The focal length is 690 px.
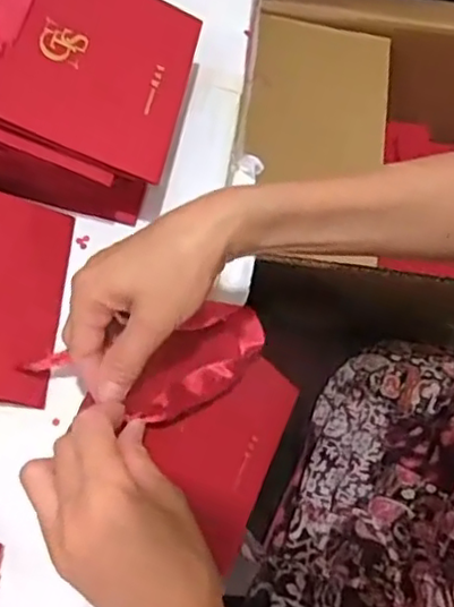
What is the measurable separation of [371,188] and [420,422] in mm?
222

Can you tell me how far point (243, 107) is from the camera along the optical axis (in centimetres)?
55.4

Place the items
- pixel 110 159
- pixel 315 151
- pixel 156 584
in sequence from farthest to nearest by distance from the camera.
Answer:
pixel 315 151
pixel 110 159
pixel 156 584

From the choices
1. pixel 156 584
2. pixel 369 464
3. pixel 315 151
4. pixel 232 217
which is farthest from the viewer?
pixel 315 151

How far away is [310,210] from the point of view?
380 millimetres

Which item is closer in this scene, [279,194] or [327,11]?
[279,194]

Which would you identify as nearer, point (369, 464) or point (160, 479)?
point (160, 479)

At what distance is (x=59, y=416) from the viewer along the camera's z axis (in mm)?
442

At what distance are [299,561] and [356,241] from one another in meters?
0.247

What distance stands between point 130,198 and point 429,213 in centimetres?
20.2

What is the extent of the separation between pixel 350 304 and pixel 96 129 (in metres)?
0.355

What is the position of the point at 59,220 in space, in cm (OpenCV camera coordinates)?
(-11.9, -5.9, 47.8)

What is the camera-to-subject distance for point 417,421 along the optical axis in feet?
1.759

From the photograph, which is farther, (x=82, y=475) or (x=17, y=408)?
(x=17, y=408)

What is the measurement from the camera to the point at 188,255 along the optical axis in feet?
1.186

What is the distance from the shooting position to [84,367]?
39.3cm

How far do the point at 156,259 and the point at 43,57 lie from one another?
0.173m

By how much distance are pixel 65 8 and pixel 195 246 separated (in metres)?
0.207

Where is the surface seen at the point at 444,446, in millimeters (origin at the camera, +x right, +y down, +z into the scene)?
(139, 92, 468)

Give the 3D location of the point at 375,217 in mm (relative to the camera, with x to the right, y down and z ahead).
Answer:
(81, -47, 392)

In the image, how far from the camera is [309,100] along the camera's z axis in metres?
0.779

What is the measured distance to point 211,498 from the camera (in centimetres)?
44.8

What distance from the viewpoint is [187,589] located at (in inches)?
12.66
